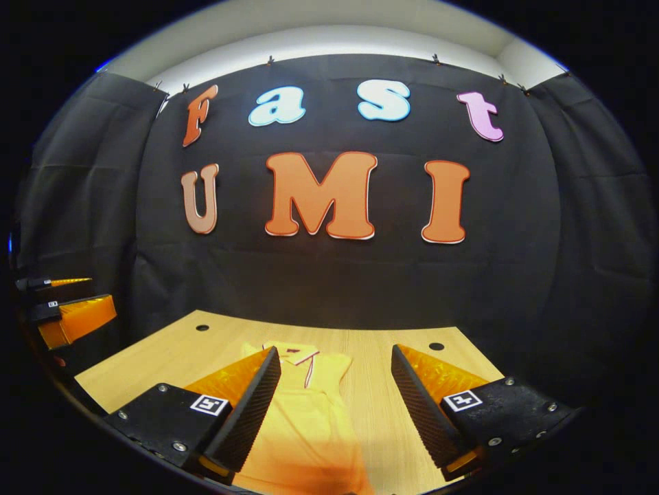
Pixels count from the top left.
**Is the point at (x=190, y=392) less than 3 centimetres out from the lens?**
No.

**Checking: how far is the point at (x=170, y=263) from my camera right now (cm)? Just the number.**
75.8

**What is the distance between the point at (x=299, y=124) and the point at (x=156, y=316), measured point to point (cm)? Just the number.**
105.5

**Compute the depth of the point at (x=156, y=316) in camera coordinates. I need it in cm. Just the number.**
70.5

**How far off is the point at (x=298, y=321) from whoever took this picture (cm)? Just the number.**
75.9

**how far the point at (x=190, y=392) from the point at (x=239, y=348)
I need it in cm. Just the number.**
59.9

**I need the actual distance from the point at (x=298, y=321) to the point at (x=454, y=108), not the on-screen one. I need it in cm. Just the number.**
107.1

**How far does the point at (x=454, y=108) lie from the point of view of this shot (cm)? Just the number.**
55.0

